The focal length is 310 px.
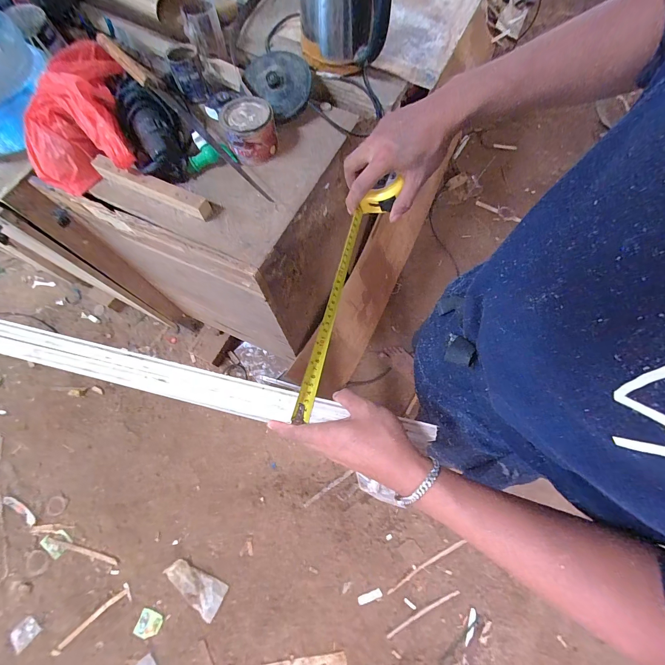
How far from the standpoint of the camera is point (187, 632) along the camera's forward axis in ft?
3.509

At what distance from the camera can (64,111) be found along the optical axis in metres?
0.577

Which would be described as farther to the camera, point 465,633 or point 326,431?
point 465,633

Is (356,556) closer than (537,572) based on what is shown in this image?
No

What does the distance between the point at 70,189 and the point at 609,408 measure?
886 millimetres

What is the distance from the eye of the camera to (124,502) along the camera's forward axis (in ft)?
4.001

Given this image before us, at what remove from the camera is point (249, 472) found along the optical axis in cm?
121.9

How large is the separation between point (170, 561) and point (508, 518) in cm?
132.7

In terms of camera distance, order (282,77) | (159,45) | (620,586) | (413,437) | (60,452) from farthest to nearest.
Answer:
1. (60,452)
2. (159,45)
3. (282,77)
4. (413,437)
5. (620,586)

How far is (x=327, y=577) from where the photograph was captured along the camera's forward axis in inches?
44.31

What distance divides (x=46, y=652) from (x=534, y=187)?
2.961 meters

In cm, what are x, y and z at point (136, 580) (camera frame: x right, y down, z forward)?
(-71.7, 90.7, 112.6)

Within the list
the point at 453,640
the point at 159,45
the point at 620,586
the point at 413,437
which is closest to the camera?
the point at 620,586

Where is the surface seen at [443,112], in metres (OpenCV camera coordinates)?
(0.127, -0.252, 0.354)

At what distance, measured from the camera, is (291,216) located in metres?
0.589

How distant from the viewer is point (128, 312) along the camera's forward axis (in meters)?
1.391

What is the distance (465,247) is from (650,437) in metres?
1.591

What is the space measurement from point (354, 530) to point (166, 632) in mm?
728

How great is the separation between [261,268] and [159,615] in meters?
1.328

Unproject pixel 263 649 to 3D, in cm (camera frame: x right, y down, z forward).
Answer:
(-23.4, 107.9, 105.0)

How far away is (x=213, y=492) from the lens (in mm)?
1198

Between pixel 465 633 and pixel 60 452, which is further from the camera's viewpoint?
pixel 60 452

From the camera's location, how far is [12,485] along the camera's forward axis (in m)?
1.271
